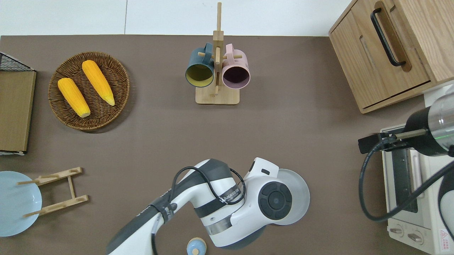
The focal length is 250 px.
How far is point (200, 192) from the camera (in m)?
0.459
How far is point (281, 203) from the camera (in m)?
0.445
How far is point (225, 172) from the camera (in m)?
0.485
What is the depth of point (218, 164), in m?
0.486
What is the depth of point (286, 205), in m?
0.447
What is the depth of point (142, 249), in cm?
37.2
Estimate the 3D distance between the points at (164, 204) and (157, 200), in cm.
1.9
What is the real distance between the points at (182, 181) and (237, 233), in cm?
13.9
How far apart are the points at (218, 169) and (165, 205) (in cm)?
11.6
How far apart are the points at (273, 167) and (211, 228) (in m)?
0.224
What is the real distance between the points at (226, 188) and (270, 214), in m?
0.094
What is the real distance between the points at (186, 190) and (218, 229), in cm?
9.5
